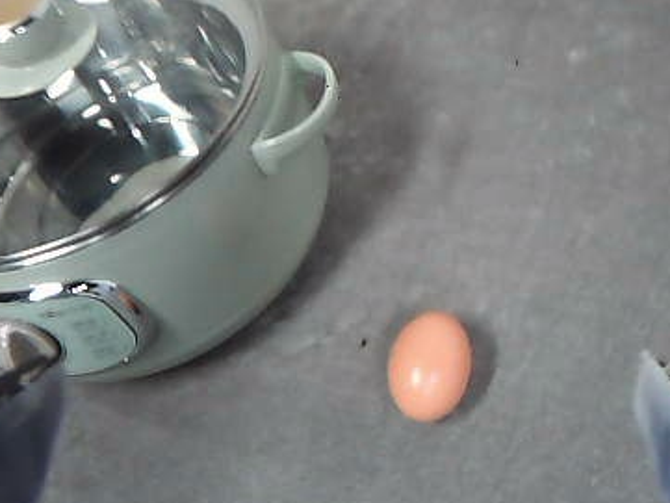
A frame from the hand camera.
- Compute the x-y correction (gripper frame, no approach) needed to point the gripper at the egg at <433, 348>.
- 0.032 m to the right, then 0.143 m down
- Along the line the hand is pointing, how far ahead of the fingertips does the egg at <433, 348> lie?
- 0.255 m
